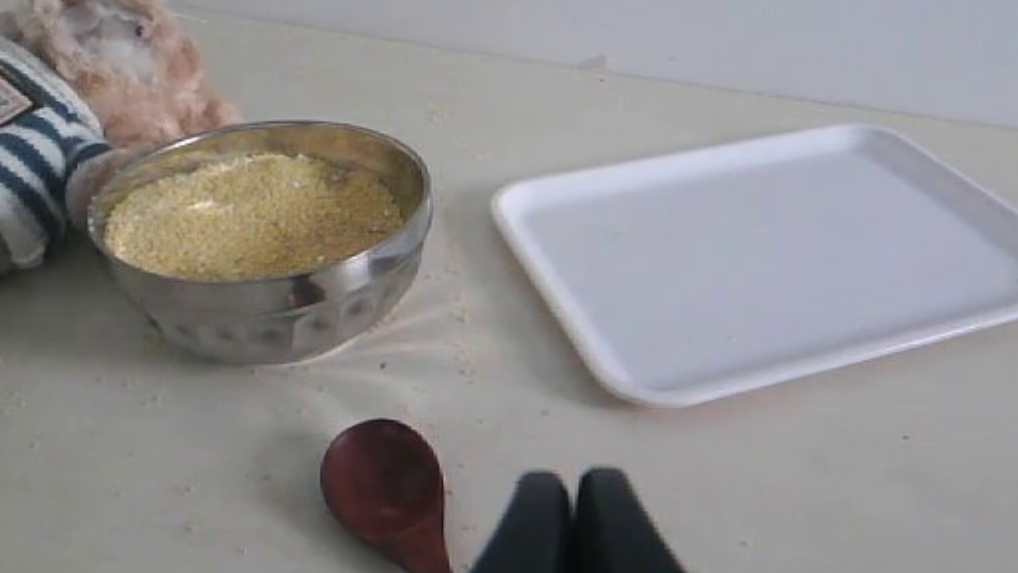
The bowl at (x=291, y=319) is roughly 12.7 cm across.
